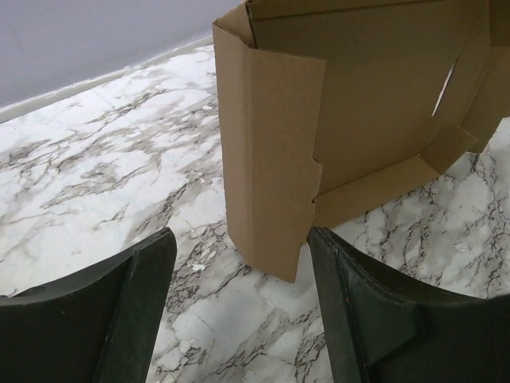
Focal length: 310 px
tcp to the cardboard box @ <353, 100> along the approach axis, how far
approx. 9.6cm

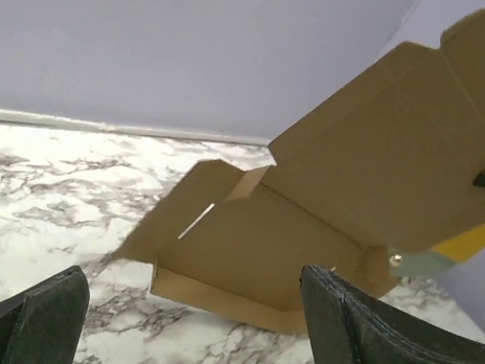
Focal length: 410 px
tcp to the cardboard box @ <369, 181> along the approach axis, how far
approx. 16.2cm

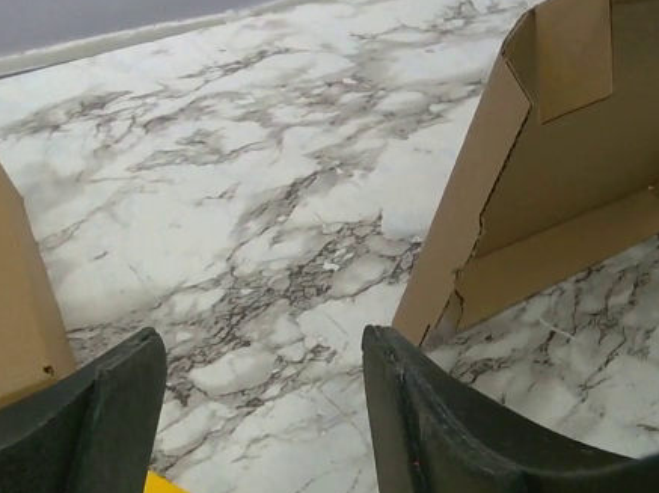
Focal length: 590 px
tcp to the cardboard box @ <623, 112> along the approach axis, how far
approx. 12.6cm

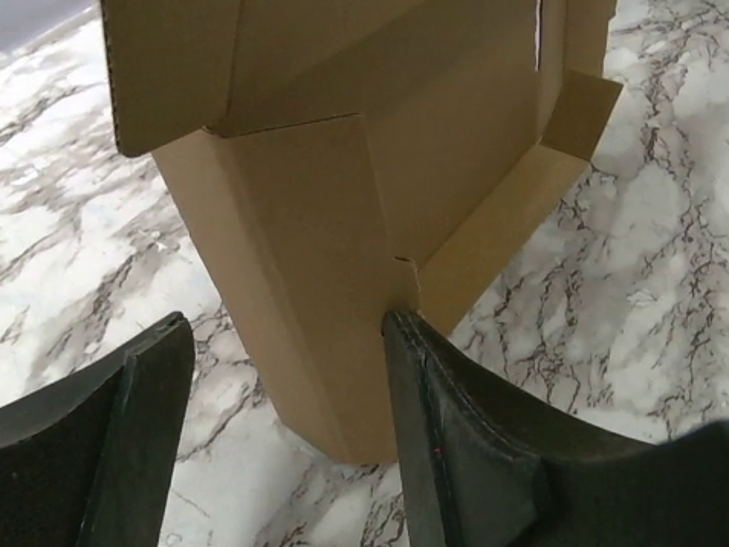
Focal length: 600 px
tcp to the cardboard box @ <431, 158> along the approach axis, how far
approx. 8.8cm

